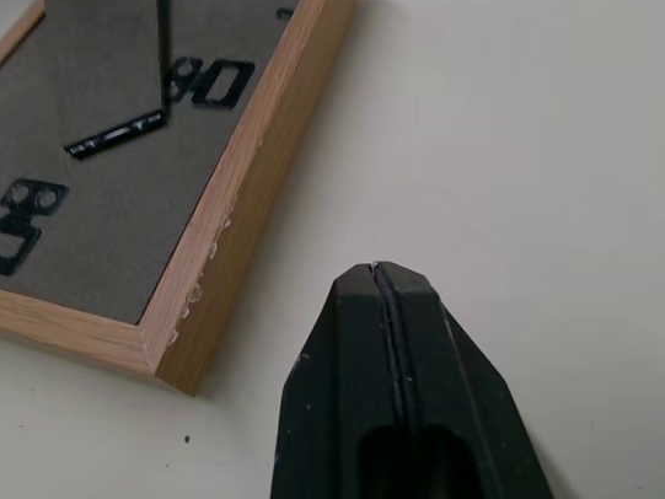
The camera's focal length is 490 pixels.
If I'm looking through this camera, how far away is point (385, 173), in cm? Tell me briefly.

The camera is separated from point (385, 173) by 14.3 cm.

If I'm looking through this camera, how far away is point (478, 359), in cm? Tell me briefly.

The camera is separated from point (478, 359) by 6.9 cm.

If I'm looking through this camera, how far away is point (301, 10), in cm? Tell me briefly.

The camera is separated from point (301, 10) by 15.1 cm.

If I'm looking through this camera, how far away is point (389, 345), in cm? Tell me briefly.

The camera is separated from point (389, 345) by 6.8 cm.

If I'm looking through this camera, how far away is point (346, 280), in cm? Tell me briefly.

The camera is separated from point (346, 280) by 8.1 cm.

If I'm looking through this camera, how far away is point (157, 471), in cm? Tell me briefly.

The camera is separated from point (157, 471) by 11.0 cm.

